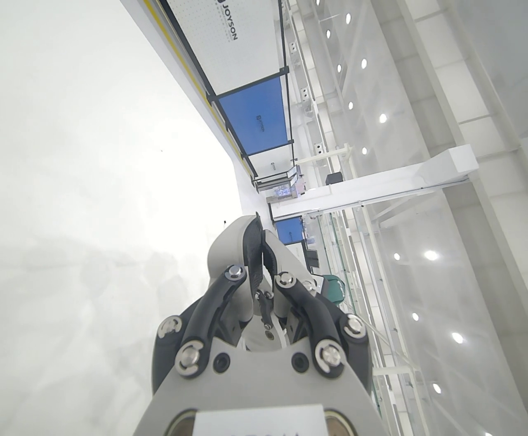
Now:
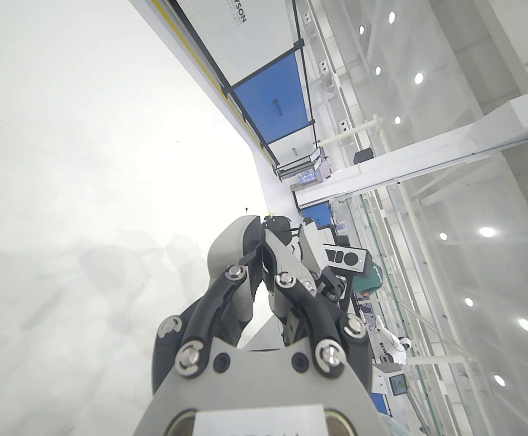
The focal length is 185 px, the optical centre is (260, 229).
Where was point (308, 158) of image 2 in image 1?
[285, 174]
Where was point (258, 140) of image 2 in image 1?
[239, 150]
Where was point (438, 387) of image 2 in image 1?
[388, 397]
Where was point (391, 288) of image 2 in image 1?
[352, 302]
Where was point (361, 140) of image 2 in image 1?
[333, 164]
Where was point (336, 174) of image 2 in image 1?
[309, 192]
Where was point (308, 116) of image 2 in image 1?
[288, 135]
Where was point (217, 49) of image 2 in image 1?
[206, 59]
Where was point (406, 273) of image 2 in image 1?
[365, 289]
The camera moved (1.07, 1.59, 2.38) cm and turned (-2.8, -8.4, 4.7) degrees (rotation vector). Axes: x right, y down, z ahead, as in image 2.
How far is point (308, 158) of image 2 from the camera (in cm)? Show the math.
Match in image 1: (285, 174)
Lens distortion: small
Without the rotation = (285, 174) rotated by (2.8, 8.4, -4.7) degrees = (309, 159)
Disparity in x = 309 - 308 = 1 px, too small to triangulate
Depth by eye ≈ 370.6 cm
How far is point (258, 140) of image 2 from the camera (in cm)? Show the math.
Match in image 1: (239, 150)
Lens distortion: small
Without the rotation = (239, 150) rotated by (2.8, 8.4, -4.7) degrees = (259, 141)
Disparity in x = 259 - 258 = 1 px, too small to triangulate
Depth by eye ≈ 308.5 cm
